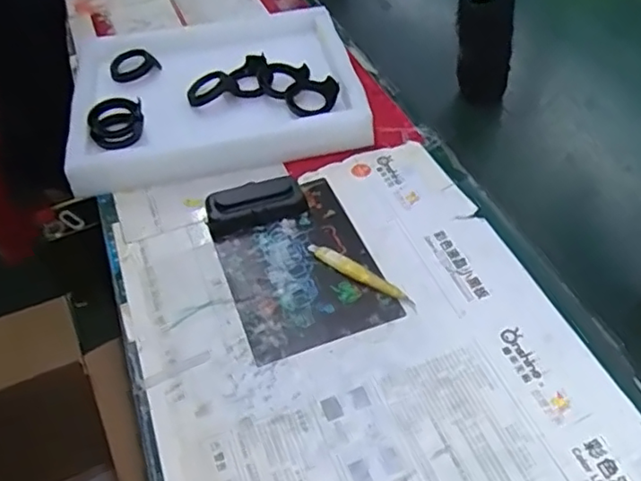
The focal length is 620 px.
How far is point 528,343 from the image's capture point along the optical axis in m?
0.55

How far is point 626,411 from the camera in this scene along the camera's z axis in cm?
49.7

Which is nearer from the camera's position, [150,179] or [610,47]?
[150,179]

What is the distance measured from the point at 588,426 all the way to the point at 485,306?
0.449 feet

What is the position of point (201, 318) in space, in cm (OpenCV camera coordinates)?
(-11.3, 7.4, 59.1)

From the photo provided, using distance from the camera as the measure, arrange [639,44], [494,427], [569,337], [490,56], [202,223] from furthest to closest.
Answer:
1. [639,44]
2. [490,56]
3. [202,223]
4. [569,337]
5. [494,427]

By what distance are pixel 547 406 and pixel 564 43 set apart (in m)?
0.90

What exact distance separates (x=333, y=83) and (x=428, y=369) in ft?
1.30

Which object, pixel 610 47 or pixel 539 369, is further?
pixel 610 47

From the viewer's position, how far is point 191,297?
60.9 centimetres

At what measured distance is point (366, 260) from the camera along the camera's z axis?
0.63 metres

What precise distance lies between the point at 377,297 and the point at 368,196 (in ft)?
0.47

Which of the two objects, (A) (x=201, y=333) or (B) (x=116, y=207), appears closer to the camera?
(A) (x=201, y=333)

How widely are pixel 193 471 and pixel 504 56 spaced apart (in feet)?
2.00

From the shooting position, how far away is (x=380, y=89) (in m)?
0.84

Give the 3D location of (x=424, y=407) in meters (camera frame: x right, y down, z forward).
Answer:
(0.086, 0.138, 0.510)

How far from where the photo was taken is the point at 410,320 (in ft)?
1.88

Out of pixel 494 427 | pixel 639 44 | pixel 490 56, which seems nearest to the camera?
pixel 494 427

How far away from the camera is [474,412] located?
50.6 centimetres

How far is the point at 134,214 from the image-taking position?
687mm

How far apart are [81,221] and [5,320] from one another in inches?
13.49

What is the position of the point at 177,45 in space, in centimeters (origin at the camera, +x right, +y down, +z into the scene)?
(-21.2, -29.0, 92.5)

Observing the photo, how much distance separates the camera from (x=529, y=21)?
4.162 feet
